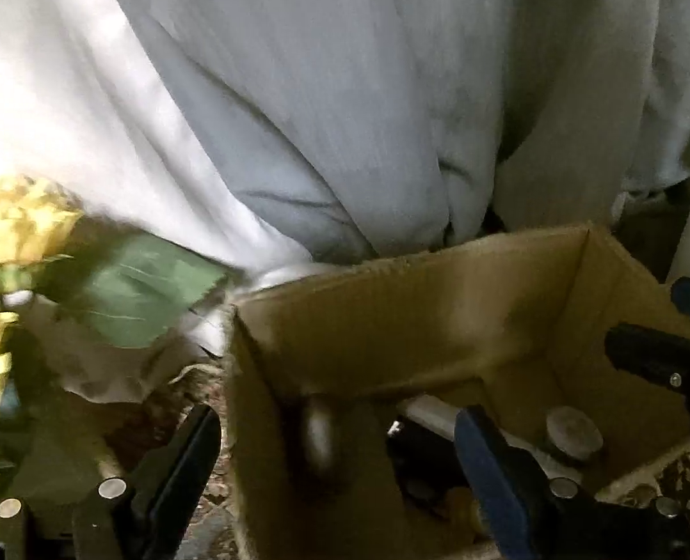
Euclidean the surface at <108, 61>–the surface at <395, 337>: 10.2 inches
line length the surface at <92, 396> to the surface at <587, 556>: 15.8 inches
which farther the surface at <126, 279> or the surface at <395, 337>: the surface at <395, 337>
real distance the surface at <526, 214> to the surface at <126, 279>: 10.6 inches
